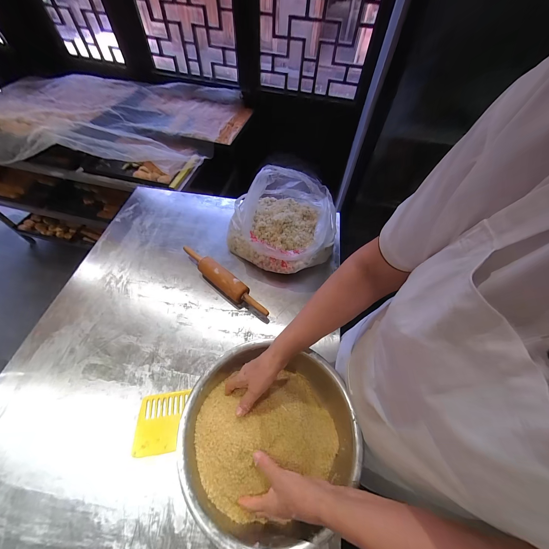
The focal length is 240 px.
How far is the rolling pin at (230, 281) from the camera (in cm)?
70.8
